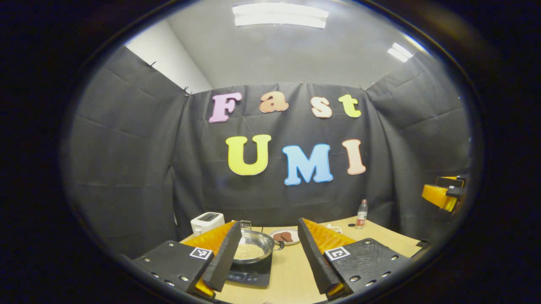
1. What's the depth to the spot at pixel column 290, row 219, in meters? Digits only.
0.901
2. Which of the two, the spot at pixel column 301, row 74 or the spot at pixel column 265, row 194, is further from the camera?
spot at pixel column 301, row 74
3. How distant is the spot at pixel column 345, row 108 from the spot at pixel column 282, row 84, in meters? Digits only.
0.687
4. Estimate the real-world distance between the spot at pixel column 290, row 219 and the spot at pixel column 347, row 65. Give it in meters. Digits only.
2.967
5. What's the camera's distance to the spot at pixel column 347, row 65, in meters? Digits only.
1.717
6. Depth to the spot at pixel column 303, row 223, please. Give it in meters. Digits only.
0.129
